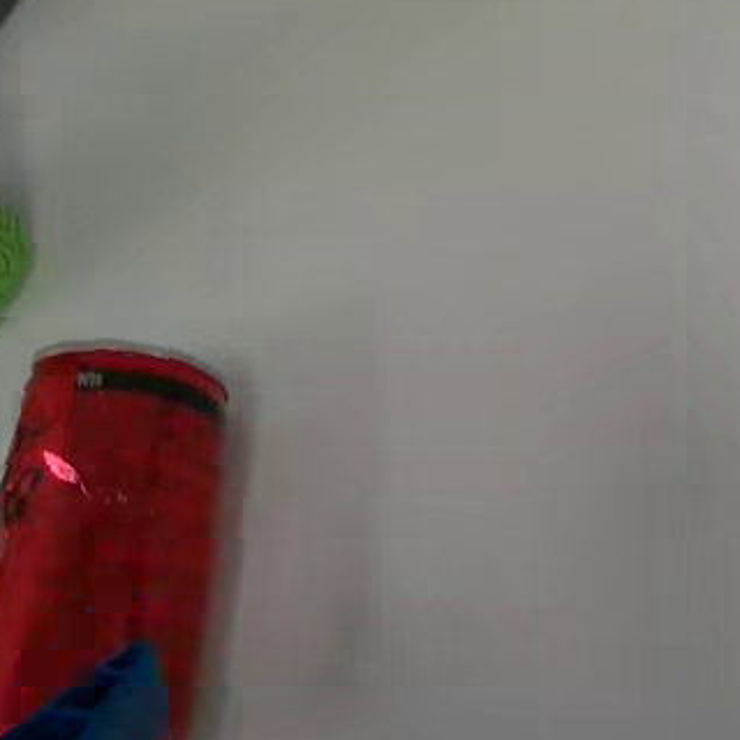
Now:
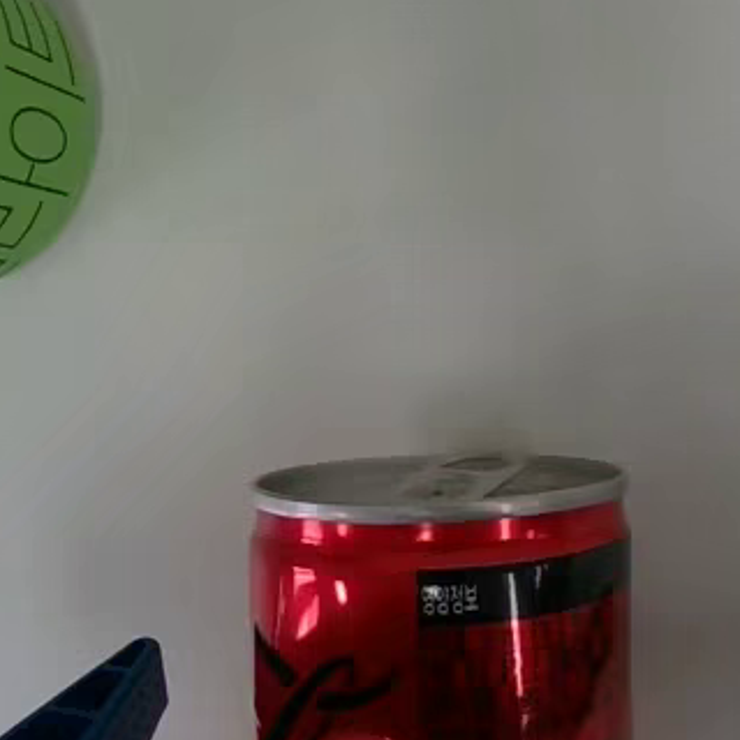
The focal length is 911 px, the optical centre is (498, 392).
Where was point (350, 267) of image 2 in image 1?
[139, 323]
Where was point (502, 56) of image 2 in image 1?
[225, 219]
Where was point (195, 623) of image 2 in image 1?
hidden
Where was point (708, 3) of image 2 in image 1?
[319, 187]
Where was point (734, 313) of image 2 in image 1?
[318, 325]
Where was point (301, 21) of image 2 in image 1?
[136, 213]
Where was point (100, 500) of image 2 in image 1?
out of view
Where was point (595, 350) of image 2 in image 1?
[250, 350]
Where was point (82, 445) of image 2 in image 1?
out of view
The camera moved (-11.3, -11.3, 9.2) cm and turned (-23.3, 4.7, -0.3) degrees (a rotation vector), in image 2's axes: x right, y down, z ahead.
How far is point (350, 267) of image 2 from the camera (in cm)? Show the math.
Match in image 1: (139, 323)
Lens distortion: small
Corrected for the turn = (139, 323) rotated by (23.3, -4.7, 0.3) degrees = (-3, -99)
Parallax in y = -99 − 267 = -366 px
Pixels from centre = -99 − 392 = -491 px
Depth = (focal length × move down − pixels from centre × move ahead) / parallax = (911 × (-11.3) − (-491) × 9.2) / (-366) = (-10294.3 − (-4517.2)) / (-366) = -5777.1 / (-366) = 15.8 cm
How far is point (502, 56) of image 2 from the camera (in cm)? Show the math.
Match in image 1: (225, 219)
Lens distortion: small
Corrected for the turn = (225, 219) rotated by (23.3, -4.7, 0.3) degrees = (81, -240)
Parallax in x = 81 − 502 = -421 px
Pixels from centre = 81 − 498 = -417 px
Depth = (focal length × move right − pixels from centre × move ahead) / parallax = (911 × (-11.3) − (-417) × 9.2) / (-421) = (-10294.3 − (-3836.4)) / (-421) = -6457.9 / (-421) = 15.3 cm
